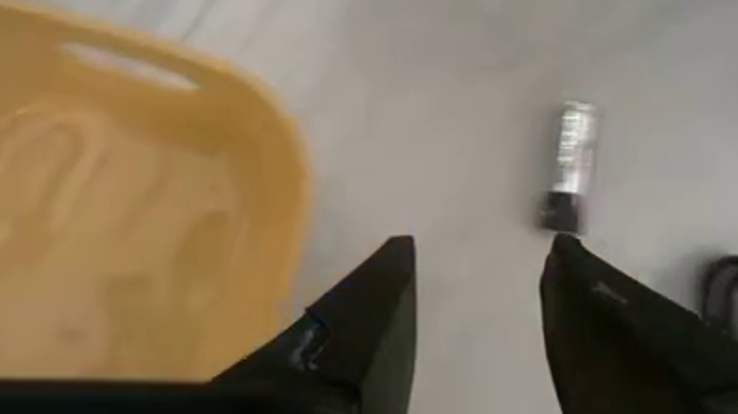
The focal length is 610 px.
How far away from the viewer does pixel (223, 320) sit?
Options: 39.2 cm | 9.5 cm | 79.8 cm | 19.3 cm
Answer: 19.3 cm
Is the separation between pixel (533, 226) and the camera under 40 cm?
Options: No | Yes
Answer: Yes
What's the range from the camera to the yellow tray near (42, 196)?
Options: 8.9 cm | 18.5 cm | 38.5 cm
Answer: 18.5 cm
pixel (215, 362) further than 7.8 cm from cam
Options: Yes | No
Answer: Yes
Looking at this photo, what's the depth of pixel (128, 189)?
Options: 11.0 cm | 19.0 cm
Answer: 19.0 cm
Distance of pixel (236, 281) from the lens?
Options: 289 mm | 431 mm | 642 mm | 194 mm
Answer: 194 mm
